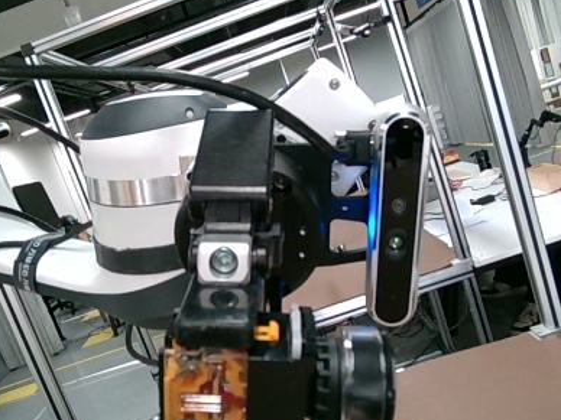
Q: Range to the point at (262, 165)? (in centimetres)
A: 22.4 centimetres
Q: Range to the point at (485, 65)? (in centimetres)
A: 119.5 centimetres
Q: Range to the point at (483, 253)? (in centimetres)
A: 204.9 centimetres
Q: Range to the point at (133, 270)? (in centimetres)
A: 34.3 centimetres
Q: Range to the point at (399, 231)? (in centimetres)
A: 26.1 centimetres
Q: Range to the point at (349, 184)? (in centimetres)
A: 28.0 centimetres
